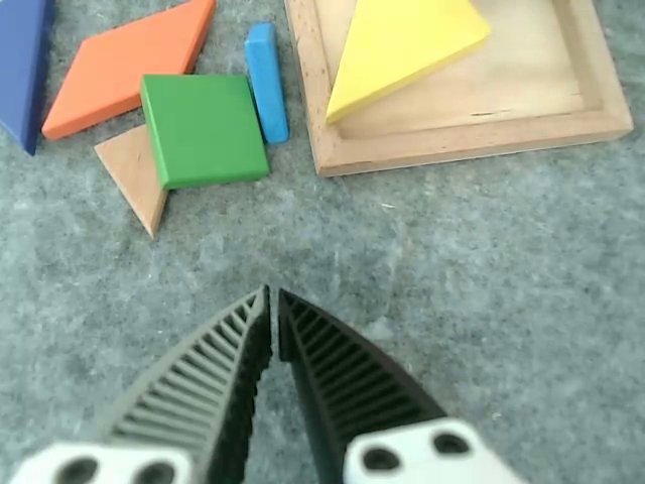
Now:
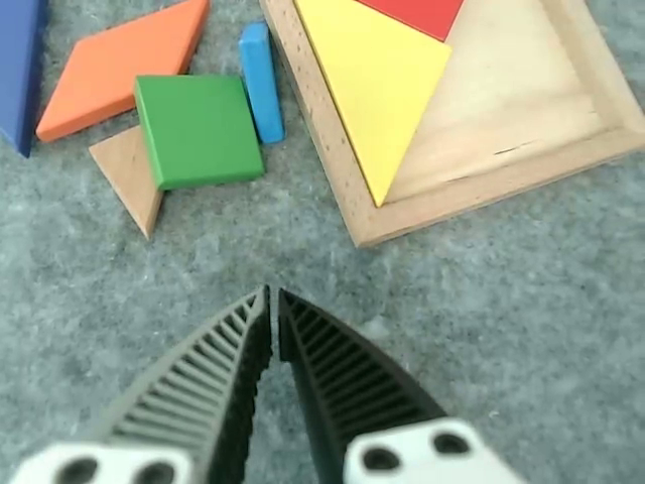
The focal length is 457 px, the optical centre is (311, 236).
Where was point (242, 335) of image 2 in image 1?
on the gripper
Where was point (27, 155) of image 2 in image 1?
[33, 153]
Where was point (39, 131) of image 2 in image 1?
[45, 129]
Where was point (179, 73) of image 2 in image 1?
[185, 72]
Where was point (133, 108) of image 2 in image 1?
[139, 107]
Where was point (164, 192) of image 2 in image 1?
[169, 191]
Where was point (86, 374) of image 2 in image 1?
[89, 372]
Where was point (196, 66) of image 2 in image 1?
[201, 65]
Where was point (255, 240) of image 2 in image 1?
[259, 240]
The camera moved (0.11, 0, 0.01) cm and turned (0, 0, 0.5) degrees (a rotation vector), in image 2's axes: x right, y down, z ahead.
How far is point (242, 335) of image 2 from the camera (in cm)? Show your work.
In image 1: it moves with the camera, so can't triangulate
Depth ≈ 10.3 cm
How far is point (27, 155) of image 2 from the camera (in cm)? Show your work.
In image 1: (33, 153)
Lens distortion: small
Without the rotation = (33, 153) rotated by (0, 0, -0.5) degrees = (32, 155)
Shift in x = 32 - 27 = 5 px, too small to triangulate
Depth ≈ 14.7 cm
